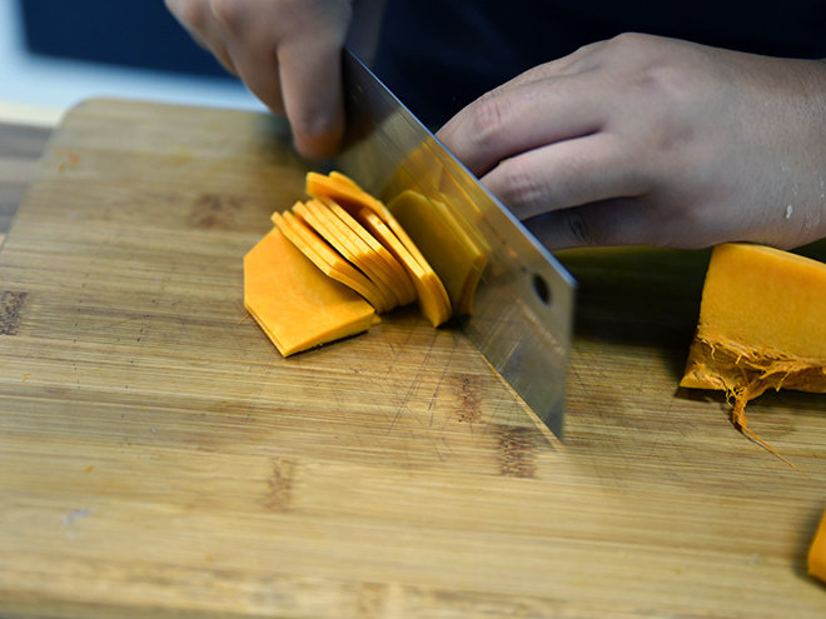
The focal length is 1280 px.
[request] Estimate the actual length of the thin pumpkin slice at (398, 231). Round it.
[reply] 3 inches
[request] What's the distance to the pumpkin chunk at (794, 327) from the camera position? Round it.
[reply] 17 inches
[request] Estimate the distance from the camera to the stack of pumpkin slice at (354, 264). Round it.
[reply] 18 inches
